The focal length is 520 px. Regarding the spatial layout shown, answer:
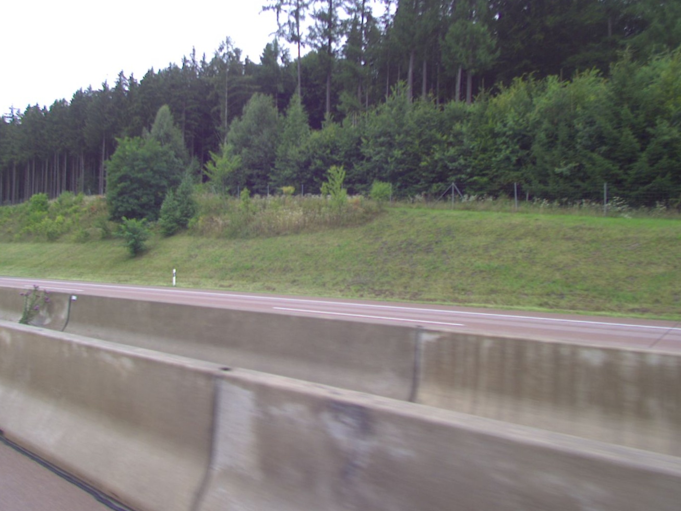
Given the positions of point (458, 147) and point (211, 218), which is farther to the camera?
point (211, 218)

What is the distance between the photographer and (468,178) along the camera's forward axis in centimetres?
3966

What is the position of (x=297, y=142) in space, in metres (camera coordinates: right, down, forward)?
(-4.45, -11.07, 52.32)

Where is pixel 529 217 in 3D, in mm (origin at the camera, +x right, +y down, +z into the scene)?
(10711, -2119, 31635)

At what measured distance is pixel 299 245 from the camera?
3678 cm

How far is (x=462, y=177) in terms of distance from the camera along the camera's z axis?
131 feet

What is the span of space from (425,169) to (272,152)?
2125 cm

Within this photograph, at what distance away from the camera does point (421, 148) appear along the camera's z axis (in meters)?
42.4

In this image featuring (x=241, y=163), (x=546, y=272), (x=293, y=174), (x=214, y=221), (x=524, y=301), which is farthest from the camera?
(x=241, y=163)

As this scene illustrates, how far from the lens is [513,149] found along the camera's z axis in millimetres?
38843

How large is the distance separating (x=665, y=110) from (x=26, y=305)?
36109 mm

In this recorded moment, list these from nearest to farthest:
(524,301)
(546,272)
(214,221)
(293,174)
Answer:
(524,301)
(546,272)
(214,221)
(293,174)

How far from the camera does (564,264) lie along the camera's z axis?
1002 inches

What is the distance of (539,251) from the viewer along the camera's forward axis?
2719cm

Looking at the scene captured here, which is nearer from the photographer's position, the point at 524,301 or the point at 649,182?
the point at 524,301

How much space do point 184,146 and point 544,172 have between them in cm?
5128

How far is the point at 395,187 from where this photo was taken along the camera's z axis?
4300cm

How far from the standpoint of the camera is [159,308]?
14.9m

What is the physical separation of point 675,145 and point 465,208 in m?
11.9

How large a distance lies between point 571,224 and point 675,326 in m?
16.0

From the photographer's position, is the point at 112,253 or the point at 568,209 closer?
the point at 568,209

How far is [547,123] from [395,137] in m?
11.6

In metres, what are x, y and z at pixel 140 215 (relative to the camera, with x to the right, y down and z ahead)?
(-21.27, -4.16, 53.15)
